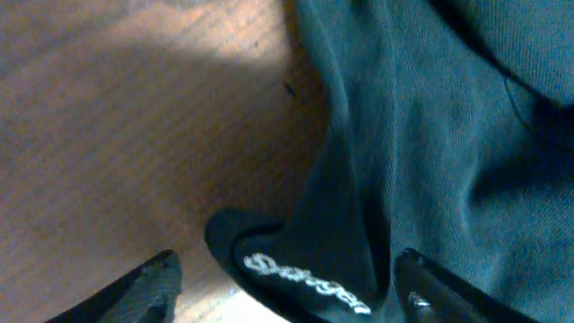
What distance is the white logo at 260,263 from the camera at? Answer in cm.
8.6 centimeters
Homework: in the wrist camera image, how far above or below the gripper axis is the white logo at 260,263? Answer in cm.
up: 0.7 centimeters
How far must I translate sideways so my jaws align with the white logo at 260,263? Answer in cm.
left: 0.8 centimeters
